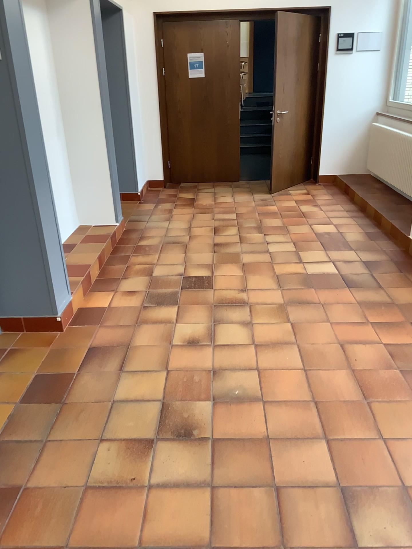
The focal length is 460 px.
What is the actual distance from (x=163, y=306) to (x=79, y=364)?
794 millimetres

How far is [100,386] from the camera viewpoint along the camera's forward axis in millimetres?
2389

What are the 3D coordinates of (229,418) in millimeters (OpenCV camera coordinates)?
(115, 701, 2141)

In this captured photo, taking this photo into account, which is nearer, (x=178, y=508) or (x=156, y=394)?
(x=178, y=508)

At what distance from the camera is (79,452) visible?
1.97 m

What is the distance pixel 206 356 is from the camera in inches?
104

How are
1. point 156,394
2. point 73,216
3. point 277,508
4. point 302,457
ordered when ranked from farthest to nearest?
point 73,216 > point 156,394 > point 302,457 > point 277,508

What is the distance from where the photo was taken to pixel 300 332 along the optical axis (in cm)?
283

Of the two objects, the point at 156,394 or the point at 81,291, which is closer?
the point at 156,394

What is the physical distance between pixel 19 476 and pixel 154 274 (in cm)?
202

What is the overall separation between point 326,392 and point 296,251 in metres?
1.96

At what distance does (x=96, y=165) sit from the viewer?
4.42 metres

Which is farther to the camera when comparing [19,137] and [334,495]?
[19,137]

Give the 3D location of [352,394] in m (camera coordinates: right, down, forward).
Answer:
(0.73, 0.63, 2.27)

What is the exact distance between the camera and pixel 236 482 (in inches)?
70.9

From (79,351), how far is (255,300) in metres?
1.25

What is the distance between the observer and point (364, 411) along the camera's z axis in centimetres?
215

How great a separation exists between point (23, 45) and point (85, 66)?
5.64 feet

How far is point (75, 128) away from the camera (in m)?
4.28

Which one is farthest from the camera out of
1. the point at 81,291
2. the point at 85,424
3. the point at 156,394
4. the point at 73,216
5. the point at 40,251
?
the point at 73,216

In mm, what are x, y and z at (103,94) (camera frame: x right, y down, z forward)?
(-941, -1606, 4215)

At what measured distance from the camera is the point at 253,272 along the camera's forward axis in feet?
12.1

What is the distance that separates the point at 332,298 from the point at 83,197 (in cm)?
265
